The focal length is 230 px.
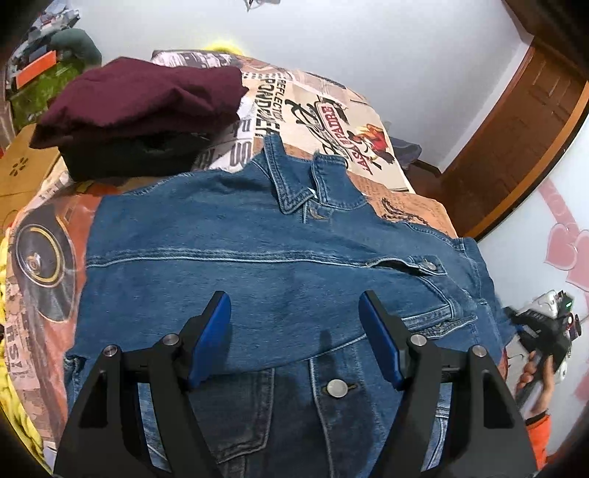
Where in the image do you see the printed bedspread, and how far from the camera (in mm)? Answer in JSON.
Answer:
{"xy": [331, 121], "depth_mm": 543}

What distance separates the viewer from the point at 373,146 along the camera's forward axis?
1.861ft

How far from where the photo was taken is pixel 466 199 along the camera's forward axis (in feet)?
5.148

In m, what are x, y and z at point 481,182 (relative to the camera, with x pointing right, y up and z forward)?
(1.604, 0.470, 1.407)

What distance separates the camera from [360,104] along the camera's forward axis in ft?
2.087

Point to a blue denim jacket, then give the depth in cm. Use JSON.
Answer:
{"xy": [257, 239], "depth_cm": 22.9}

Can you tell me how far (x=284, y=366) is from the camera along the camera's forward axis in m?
0.156

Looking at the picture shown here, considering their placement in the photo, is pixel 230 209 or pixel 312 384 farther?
pixel 230 209

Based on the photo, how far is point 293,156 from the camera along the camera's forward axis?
0.305 meters

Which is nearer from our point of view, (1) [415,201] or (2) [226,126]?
(2) [226,126]

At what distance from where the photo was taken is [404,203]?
436 millimetres

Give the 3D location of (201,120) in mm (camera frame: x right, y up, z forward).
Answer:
(-114, 144, 234)

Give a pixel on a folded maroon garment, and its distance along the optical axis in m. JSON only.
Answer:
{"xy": [140, 99], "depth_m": 0.165}

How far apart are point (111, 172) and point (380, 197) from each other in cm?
45.8

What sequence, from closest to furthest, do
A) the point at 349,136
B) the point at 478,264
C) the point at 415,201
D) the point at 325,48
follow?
1. the point at 478,264
2. the point at 415,201
3. the point at 349,136
4. the point at 325,48

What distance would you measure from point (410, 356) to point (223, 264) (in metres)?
0.171

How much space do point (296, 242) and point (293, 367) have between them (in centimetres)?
13.1

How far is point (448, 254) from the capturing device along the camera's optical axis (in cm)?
28.5

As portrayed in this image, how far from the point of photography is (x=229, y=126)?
336 millimetres

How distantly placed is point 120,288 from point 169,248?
0.063 metres
